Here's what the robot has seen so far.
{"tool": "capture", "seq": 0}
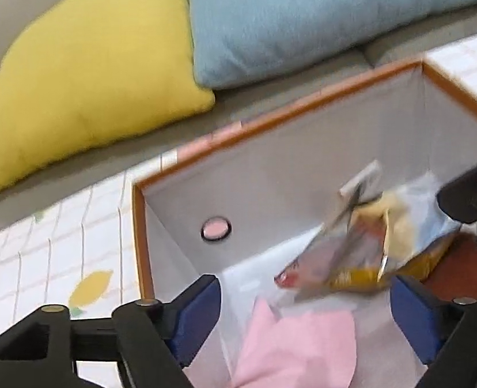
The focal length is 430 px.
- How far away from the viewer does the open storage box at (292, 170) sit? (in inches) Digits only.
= 11.6
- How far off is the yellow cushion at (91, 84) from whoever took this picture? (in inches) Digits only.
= 19.9
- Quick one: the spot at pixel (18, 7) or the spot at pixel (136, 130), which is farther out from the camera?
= spot at pixel (18, 7)
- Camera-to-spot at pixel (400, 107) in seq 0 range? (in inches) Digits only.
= 10.9
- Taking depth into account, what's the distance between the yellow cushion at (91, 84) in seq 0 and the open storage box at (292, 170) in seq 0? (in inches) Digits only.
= 13.1
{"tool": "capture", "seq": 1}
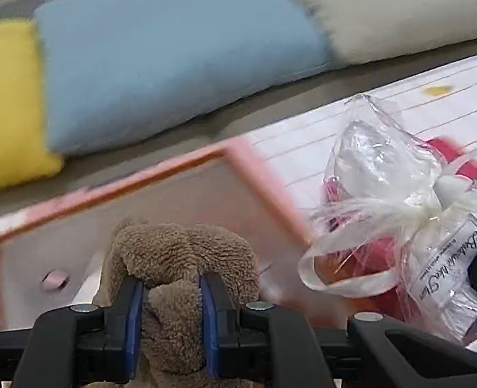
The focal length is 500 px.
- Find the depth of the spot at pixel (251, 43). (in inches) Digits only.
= 25.0
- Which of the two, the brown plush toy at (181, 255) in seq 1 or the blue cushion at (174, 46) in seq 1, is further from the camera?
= blue cushion
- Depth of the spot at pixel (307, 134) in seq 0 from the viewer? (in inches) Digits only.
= 11.0
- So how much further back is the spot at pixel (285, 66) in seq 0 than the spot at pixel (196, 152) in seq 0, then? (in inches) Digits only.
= 8.7
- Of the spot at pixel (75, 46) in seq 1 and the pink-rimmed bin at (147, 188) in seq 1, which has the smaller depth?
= pink-rimmed bin at (147, 188) in seq 1
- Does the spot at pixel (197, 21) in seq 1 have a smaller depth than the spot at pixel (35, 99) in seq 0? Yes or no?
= no
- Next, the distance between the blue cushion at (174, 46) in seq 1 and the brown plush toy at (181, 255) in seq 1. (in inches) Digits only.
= 21.2
